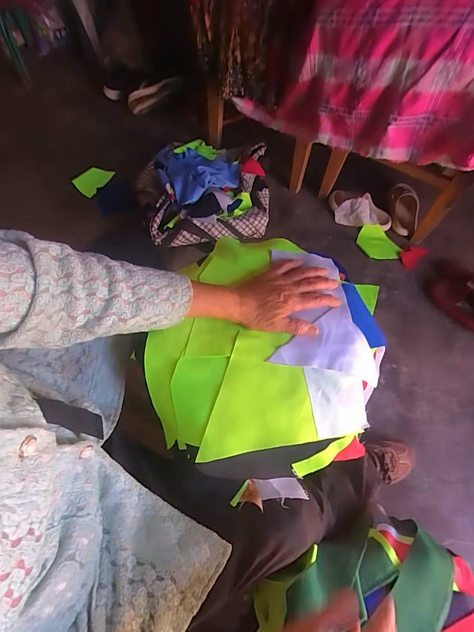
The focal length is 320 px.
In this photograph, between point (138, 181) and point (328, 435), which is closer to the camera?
point (328, 435)

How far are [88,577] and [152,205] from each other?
36.67 inches

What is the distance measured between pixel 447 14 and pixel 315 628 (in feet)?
2.922

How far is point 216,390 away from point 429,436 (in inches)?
27.63

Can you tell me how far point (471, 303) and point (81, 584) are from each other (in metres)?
1.092

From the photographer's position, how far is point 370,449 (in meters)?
0.738

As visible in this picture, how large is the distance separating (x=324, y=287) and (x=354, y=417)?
7.27 inches

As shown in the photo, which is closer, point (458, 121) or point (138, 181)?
point (458, 121)

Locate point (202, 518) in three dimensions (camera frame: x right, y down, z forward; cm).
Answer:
(-4.3, 25.3, 40.2)

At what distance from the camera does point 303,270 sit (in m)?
0.484

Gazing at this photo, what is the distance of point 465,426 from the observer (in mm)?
838

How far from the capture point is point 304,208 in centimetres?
111.5

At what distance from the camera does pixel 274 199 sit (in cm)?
110.3

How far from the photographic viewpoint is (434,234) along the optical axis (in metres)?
1.021

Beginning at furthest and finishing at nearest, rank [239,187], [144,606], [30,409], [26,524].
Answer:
[239,187] → [144,606] → [30,409] → [26,524]

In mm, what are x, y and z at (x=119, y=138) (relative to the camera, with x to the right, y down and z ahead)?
(-501, -756, 1370)

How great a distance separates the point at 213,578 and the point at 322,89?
3.128 feet

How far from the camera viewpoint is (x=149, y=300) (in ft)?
1.215

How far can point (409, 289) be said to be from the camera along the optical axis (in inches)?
39.35

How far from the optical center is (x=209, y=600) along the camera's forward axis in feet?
1.208

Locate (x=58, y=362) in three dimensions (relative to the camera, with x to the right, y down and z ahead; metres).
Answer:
(-0.252, 0.066, 0.455)

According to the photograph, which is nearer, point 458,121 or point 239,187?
point 458,121

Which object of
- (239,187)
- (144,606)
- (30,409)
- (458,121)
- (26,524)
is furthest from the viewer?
(239,187)
